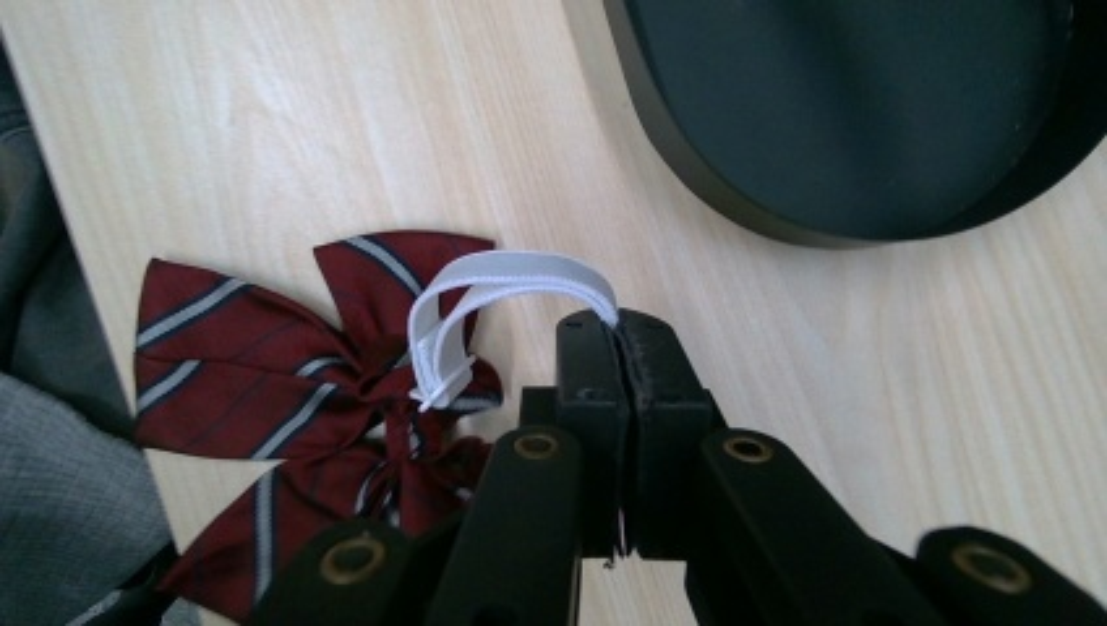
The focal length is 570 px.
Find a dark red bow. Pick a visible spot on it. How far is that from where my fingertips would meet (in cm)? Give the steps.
Where the fingertips would meet: at (597, 345), depth ~ 11.2 cm
Dark red bow: at (267, 384), depth ~ 18.9 cm
Forward = object depth - fingertip depth = 18.9 - 11.2 = 7.7 cm
Right of the fingertips ~ -10.4 cm
Down from the fingertips ~ 1.8 cm
Total distance = sqrt(forward**2 + right**2 + down**2) = sqrt(7.7**2 + (-10.4)**2 + 1.8**2) = 13.1 cm
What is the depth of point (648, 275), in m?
0.196
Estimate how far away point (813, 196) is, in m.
0.193
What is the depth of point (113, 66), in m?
0.191
